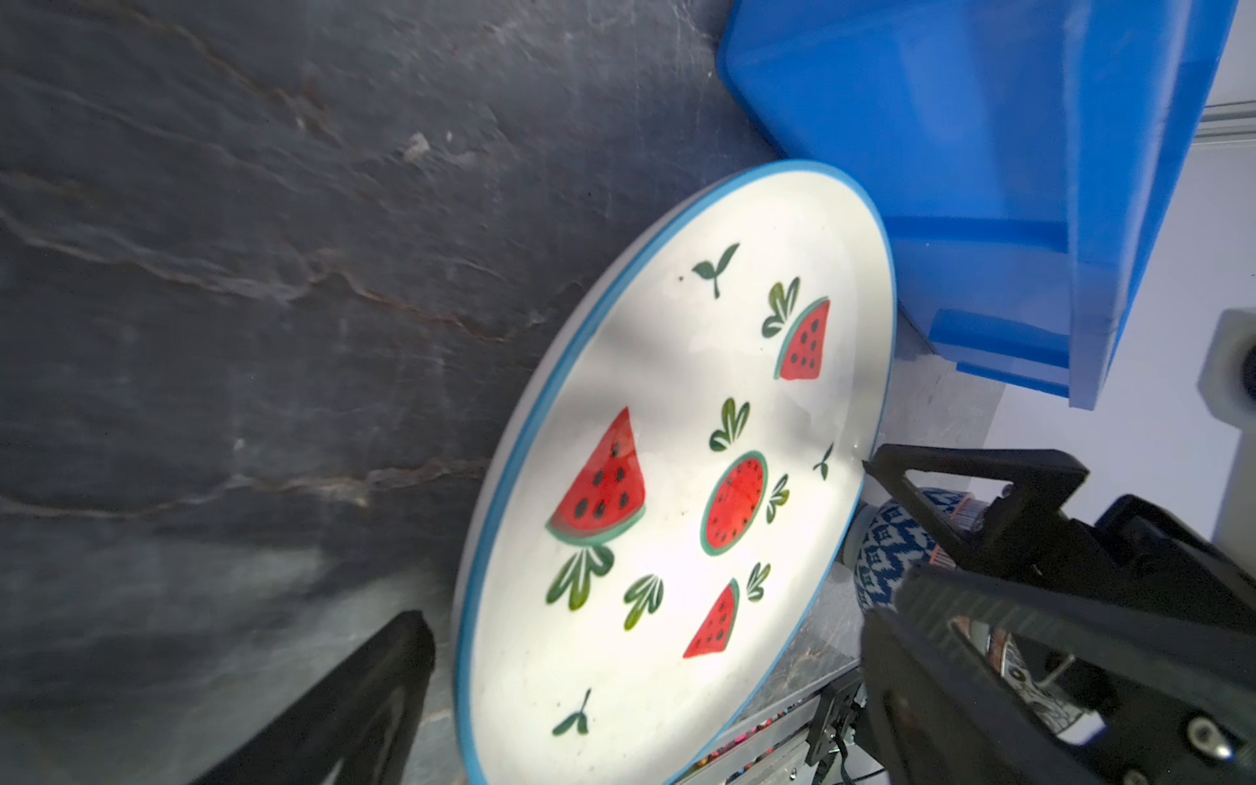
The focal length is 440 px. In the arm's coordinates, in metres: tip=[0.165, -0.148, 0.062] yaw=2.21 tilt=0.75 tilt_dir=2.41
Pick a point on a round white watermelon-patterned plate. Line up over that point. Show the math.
Round white watermelon-patterned plate: pixel (674, 483)
Going straight down, the gripper lands at: (559, 572)
Gap right in the picture ~ 0.047 m
Gap up in the picture ~ 0.003 m
Picture right, in the arm's axes = (cos(yaw), sin(yaw)) = (cos(2.21), sin(2.21)) = (-0.597, 0.803)
Picture up, in the arm's axes = (-sin(yaw), cos(yaw)) = (-0.803, -0.597)
Move = gap right * picture right + gap up * picture up = 0.047 * (-0.597, 0.803) + 0.003 * (-0.803, -0.597) = (-0.030, 0.036) m
Goal = tip + move = (0.165, -0.148) + (-0.030, 0.036) = (0.135, -0.112) m
Length of the move = sqrt((-0.030)**2 + 0.036**2) = 0.047 m
Lined up already (within 0.02 m)? 0.047 >= 0.02, so no
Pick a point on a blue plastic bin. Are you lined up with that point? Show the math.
Blue plastic bin: pixel (1009, 118)
Going straight down, the gripper lands at: (559, 572)
Gap right in the picture ~ 0.105 m
Gap up in the picture ~ 0.101 m
Picture right, in the arm's axes = (cos(yaw), sin(yaw)) = (cos(2.21), sin(2.21)) = (-0.597, 0.803)
Picture up, in the arm's axes = (-sin(yaw), cos(yaw)) = (-0.803, -0.597)
Move = gap right * picture right + gap up * picture up = 0.105 * (-0.597, 0.803) + 0.101 * (-0.803, -0.597) = (-0.144, 0.024) m
Goal = tip + move = (0.165, -0.148) + (-0.144, 0.024) = (0.021, -0.124) m
Length of the move = sqrt((-0.144)**2 + 0.024**2) = 0.146 m
Lined up (within 0.02 m)? 0.146 >= 0.02, so no
